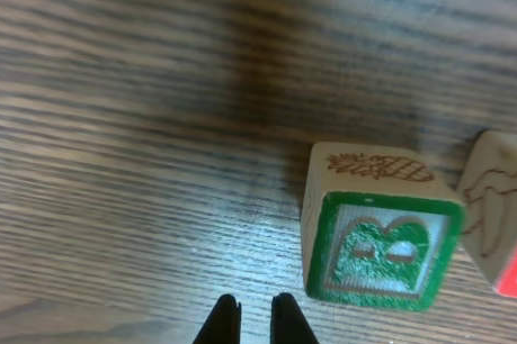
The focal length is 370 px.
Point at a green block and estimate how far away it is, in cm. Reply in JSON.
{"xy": [388, 235], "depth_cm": 7.4}
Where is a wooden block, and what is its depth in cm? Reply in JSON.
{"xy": [382, 213], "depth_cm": 7.3}
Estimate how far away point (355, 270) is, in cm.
7.8
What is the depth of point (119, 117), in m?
0.10
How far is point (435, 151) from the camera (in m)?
0.10
